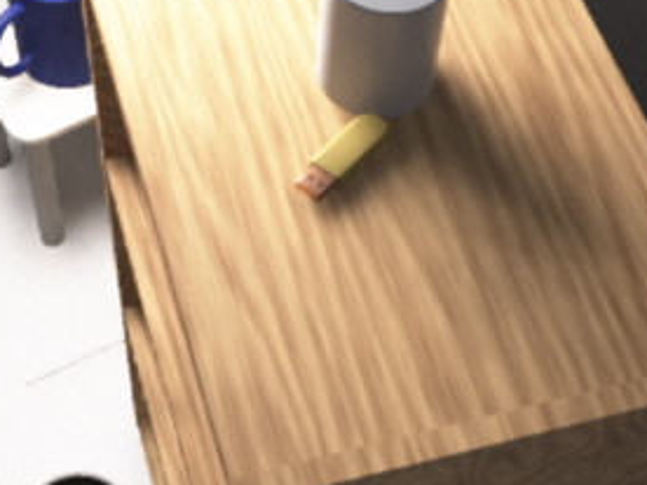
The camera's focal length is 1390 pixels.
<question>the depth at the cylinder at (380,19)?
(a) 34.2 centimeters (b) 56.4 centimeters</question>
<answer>b</answer>
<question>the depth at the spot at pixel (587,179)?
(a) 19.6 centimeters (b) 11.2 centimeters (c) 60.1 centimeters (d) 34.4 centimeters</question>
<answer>c</answer>
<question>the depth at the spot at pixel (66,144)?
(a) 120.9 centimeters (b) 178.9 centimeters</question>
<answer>a</answer>
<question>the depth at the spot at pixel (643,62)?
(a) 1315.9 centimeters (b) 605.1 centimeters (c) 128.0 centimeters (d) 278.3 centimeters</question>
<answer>c</answer>
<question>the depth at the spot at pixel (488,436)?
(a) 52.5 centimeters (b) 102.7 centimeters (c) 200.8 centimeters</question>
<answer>a</answer>
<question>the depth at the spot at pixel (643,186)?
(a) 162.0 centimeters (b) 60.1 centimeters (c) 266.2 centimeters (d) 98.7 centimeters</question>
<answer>b</answer>
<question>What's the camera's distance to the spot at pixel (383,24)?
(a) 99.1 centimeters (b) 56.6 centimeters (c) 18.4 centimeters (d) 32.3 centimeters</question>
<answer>b</answer>
